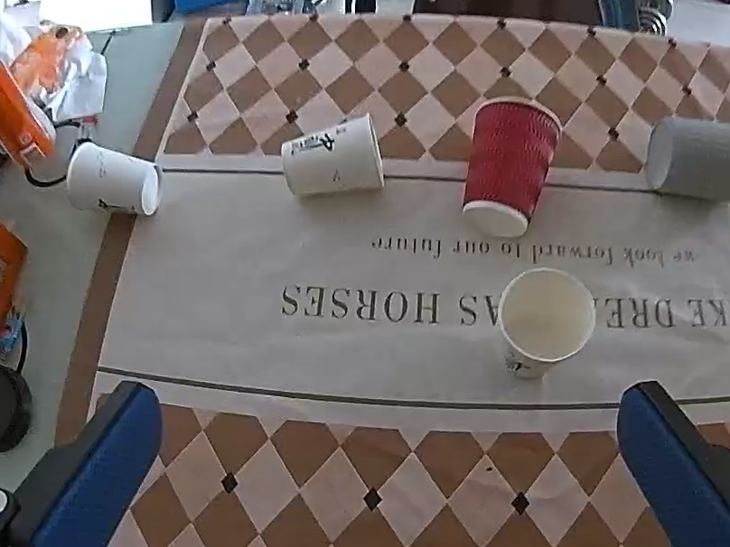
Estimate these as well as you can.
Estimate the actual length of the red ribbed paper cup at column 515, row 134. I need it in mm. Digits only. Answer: 132
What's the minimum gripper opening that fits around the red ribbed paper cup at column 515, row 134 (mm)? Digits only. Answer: 73
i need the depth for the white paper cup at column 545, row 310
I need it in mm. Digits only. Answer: 425
